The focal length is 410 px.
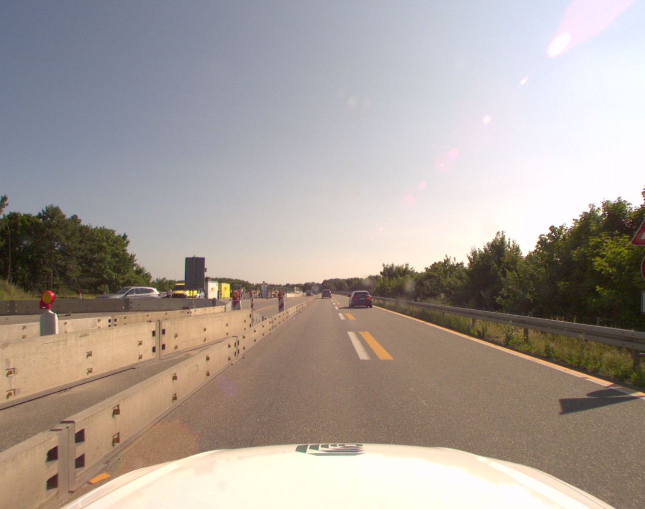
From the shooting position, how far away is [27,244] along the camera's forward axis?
155 ft

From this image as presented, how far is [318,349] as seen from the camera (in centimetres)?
1045

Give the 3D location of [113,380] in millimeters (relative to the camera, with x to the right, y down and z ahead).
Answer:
(-3647, 2183, 7043)

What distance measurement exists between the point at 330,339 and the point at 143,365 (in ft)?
18.9

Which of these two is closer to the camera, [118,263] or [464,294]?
[464,294]

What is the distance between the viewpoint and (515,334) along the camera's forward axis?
11.3m

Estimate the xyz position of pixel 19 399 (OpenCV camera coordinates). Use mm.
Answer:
(-4143, 1961, 5500)

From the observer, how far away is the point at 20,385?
5574mm

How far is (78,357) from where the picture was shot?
22.0 ft

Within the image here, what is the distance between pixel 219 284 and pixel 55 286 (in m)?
24.4

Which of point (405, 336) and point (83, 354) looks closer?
point (83, 354)

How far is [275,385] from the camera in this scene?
255 inches

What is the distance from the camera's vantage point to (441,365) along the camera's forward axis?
805 cm

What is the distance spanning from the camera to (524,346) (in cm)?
1019

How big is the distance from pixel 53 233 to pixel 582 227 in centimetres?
4784

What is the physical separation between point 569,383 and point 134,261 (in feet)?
209

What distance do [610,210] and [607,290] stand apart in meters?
6.97

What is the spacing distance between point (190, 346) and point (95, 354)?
333 centimetres

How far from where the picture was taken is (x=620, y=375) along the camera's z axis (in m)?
6.86

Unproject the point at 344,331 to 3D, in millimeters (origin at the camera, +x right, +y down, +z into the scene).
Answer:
(799, 2832, 15062)

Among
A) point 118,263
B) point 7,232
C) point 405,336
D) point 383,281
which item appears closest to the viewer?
point 405,336

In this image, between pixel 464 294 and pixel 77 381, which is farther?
pixel 464 294

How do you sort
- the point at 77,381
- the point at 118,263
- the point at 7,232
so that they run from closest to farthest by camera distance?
the point at 77,381 < the point at 7,232 < the point at 118,263
